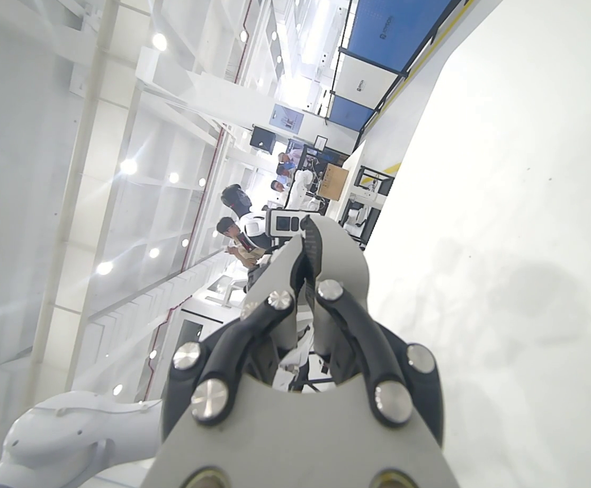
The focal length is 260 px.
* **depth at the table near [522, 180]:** 0.201 m
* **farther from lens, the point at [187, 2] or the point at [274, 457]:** The point at [187, 2]
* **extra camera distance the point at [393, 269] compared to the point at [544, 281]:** 0.240 m
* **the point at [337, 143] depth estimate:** 4.246 m
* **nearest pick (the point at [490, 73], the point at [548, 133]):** The point at [548, 133]
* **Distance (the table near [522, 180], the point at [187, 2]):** 4.559 m
